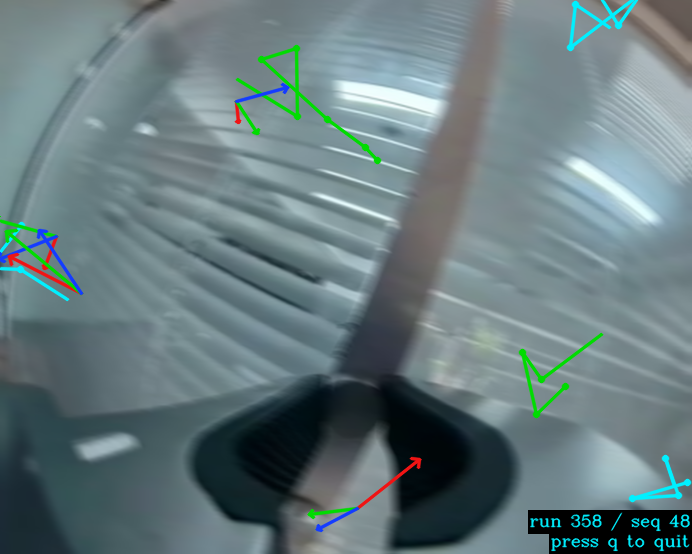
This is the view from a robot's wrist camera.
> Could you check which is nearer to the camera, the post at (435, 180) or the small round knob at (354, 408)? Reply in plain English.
Comparing the post at (435, 180) and the small round knob at (354, 408), the smaller distance from the camera belongs to the small round knob.
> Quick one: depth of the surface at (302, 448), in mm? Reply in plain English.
The estimated depth of the surface at (302, 448) from the camera is 84 millimetres.
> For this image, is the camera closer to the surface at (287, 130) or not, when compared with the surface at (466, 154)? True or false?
False
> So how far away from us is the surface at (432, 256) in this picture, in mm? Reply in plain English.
The range from the camera to the surface at (432, 256) is 113 millimetres.
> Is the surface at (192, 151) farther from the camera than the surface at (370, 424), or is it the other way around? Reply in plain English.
Measured from the camera, the farther of the surface at (192, 151) and the surface at (370, 424) is the surface at (192, 151).
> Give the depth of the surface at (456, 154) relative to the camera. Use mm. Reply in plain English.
The depth of the surface at (456, 154) is 121 millimetres.
